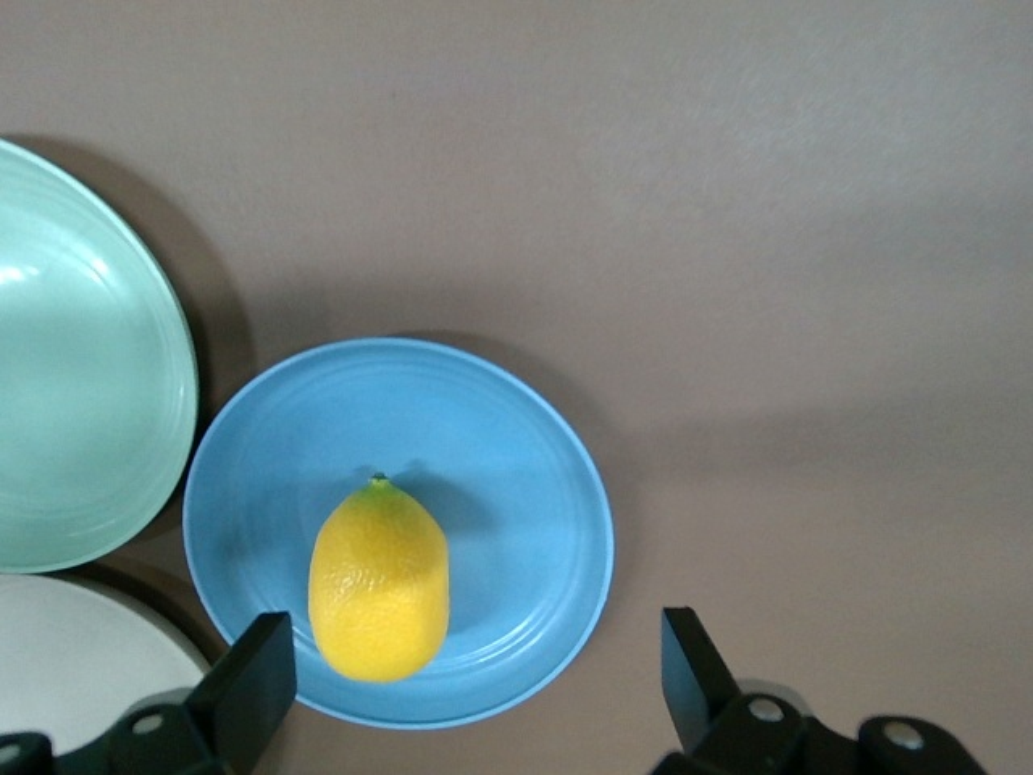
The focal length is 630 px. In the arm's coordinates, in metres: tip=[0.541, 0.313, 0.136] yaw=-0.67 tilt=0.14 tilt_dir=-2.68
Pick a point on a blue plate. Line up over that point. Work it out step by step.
Blue plate: pixel (533, 485)
Where the gripper would land: (510, 453)
Gap right in the image ≈ 0.010 m
Gap up in the image ≈ -0.015 m
Image right, in the arm's axes = (cos(yaw), sin(yaw)) = (cos(-0.67), sin(-0.67)) = (0.784, -0.621)
Image up, in the arm's axes = (-sin(yaw), cos(yaw)) = (0.621, 0.784)
Move = gap right · image right + gap up · image up = 0.010 · (0.784, -0.621) + (-0.015) · (0.621, 0.784) = (-0.001, -0.018) m
Target = tip + move = (0.541, 0.313) + (-0.001, -0.018) = (0.540, 0.295) m
Length of the move = √((-0.001)² + (-0.018)²) = 0.018 m
Lined up to begin with (within 0.02 m)? 0.018 < 0.02, so yes
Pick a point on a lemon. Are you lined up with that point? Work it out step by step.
Lemon: pixel (380, 582)
Where the gripper would land: (510, 453)
Gap right in the image ≈ -0.051 m
Gap up in the image ≈ -0.039 m
Image right, in the arm's axes = (cos(yaw), sin(yaw)) = (cos(-0.67), sin(-0.67)) = (0.784, -0.621)
Image up, in the arm's axes = (-sin(yaw), cos(yaw)) = (0.621, 0.784)
Move = gap right · image right + gap up · image up = -0.051 · (0.784, -0.621) + (-0.039) · (0.621, 0.784) = (-0.064, 0.001) m
Target = tip + move = (0.541, 0.313) + (-0.064, 0.001) = (0.477, 0.314) m
Length of the move = √((-0.064)² + 0.001²) = 0.064 m
Lined up (within 0.02 m)? 0.064 ≥ 0.02, so no
